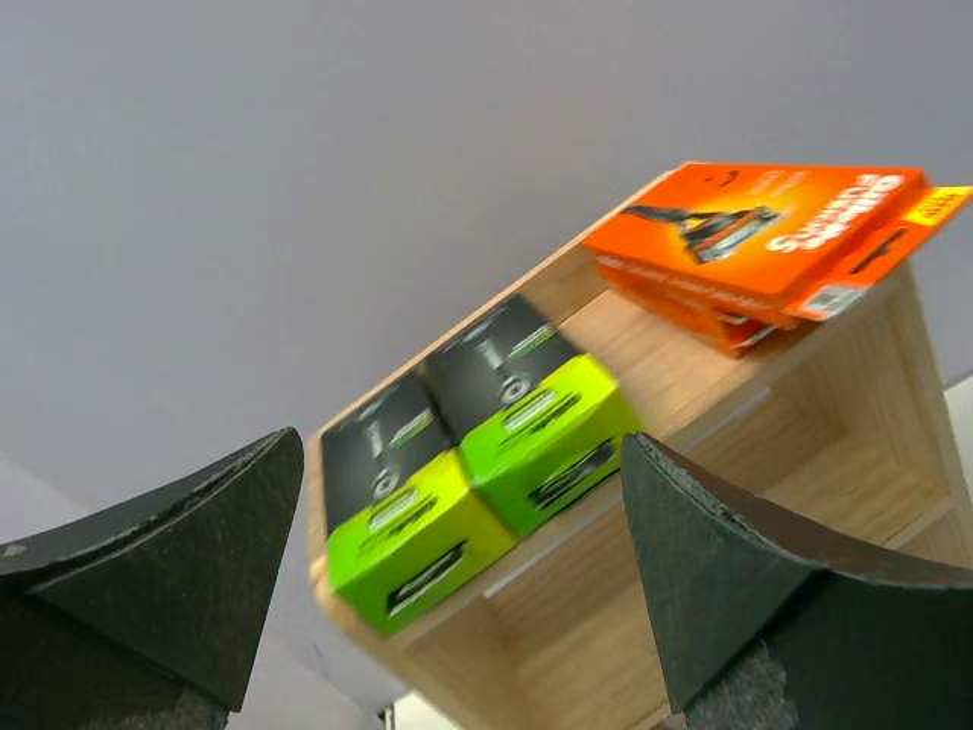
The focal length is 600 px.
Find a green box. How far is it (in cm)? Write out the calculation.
Position in the image: (538, 417)
Opposite edges: (462, 456), (595, 360)
Apparent size = sqrt((595 - 462)**2 + (456 - 360)**2) = 164 px
Actual size ~ 9.8 cm
Depth = focal length * actual size / apparent size = 600 * 9.8 / 164 = 35.9 cm
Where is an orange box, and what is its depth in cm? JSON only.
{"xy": [779, 244], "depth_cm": 30.6}
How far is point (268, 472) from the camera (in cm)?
12.6
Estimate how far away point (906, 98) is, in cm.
57.4
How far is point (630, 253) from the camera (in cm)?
38.5
